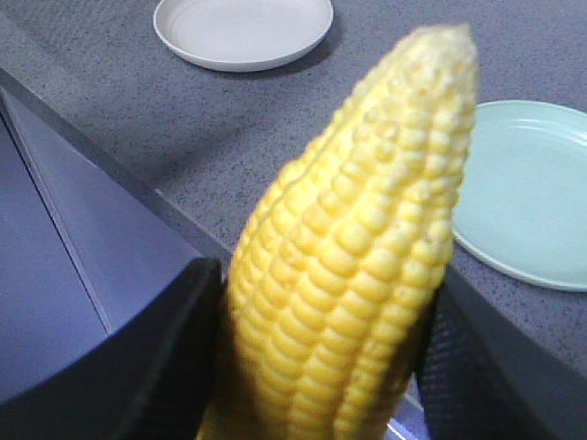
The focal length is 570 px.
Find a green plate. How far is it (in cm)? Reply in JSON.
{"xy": [569, 193], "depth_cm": 48.4}
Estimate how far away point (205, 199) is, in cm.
49.6
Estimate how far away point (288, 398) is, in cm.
9.9
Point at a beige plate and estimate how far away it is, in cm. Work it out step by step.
Position in the image: (244, 18)
Opposite edges: (152, 21), (332, 21)
Apparent span = 332 − 152 = 180 px
Actual span ≈ 20.7 cm
Depth = focal length × actual span / apparent span = 570 × 20.7 / 180 = 65.5 cm
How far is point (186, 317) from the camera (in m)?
0.091
